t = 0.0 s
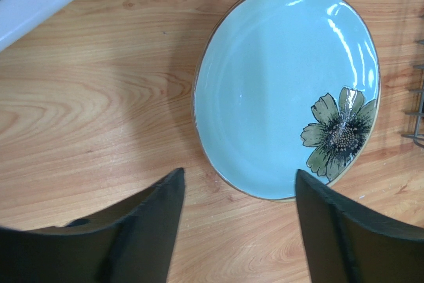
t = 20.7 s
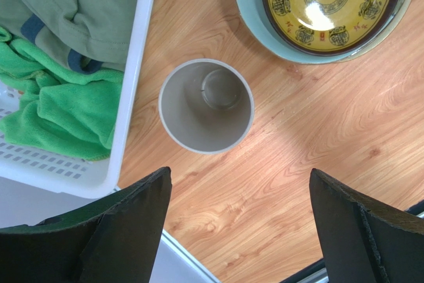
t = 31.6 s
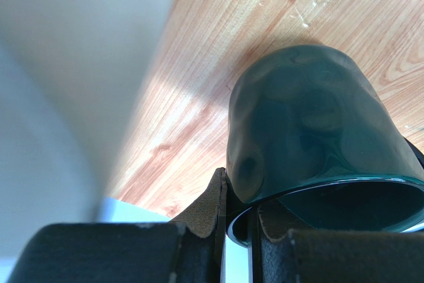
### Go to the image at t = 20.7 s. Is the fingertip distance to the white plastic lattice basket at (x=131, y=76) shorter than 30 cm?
Yes.

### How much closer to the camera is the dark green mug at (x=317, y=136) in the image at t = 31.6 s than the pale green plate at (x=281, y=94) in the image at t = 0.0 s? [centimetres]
14.9 cm.

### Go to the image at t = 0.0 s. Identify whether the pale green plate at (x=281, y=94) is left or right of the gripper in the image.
Right.

